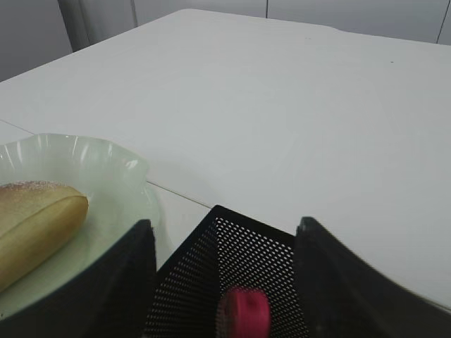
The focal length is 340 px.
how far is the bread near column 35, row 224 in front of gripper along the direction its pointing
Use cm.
About 11.9 centimeters.

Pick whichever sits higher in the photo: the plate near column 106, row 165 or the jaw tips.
The plate near column 106, row 165.

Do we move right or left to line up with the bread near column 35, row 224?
Left.

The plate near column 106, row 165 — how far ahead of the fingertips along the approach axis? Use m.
About 0.203 meters.

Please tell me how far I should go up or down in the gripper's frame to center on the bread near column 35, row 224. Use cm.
Down: 8.1 centimeters.

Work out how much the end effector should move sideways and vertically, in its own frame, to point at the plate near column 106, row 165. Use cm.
Left: 10.9 centimeters / down: 7.3 centimeters.

